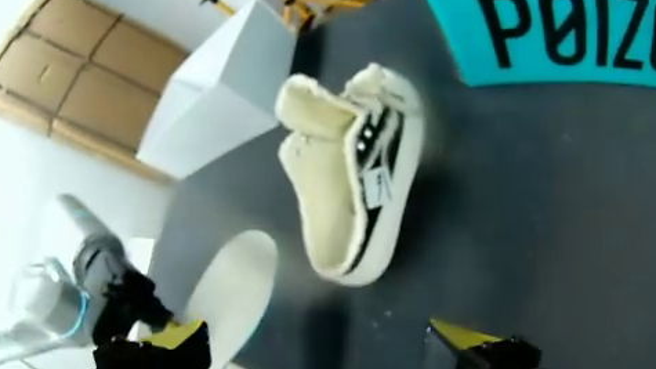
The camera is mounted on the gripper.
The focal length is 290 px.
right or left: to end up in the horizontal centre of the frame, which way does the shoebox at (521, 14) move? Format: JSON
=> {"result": "left"}
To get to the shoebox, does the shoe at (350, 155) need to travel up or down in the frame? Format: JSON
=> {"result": "up"}
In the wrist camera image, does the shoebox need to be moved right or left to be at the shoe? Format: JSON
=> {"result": "left"}
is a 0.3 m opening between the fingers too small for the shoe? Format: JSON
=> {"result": false}
